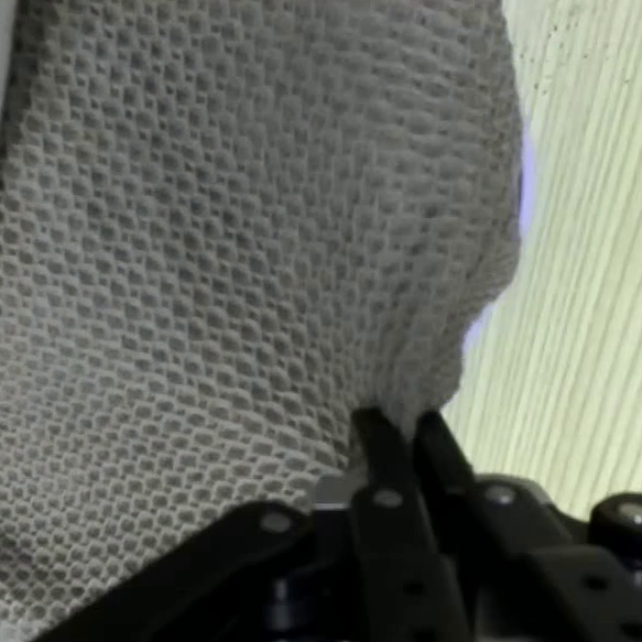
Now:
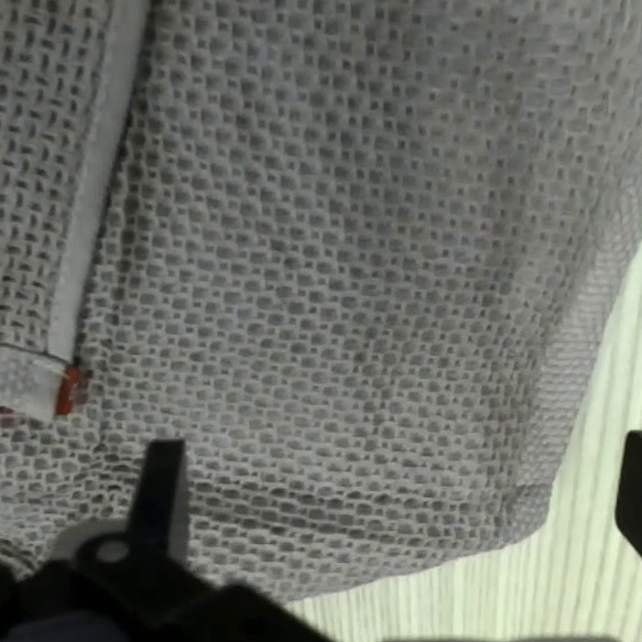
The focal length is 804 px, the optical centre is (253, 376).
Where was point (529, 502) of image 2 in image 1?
hidden
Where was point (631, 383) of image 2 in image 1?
[613, 428]
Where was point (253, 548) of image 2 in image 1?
hidden
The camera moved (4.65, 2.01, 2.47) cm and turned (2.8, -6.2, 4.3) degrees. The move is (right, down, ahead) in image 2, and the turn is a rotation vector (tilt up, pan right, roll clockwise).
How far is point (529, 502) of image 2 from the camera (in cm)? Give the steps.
Match in image 1: hidden, so can't triangulate
Depth ~ 24.8 cm
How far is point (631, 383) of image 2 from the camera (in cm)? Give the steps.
Match in image 1: (613, 428)
Lens distortion: small
With the camera's turn undone = (613, 428) rotated by (-2.8, 6.2, -4.3) degrees = (729, 439)
Parallax in x = 729 - 631 = 98 px
Pixels from centre = 729 - 253 = 476 px
Depth = (focal length * move right - pixels from centre * move ahead) / parallax = (804 * 4.65 - 476 * 2.47) / 98 = (3738.6 - 1175.72) / 98 = 2562.88 / 98 = 26.2 cm
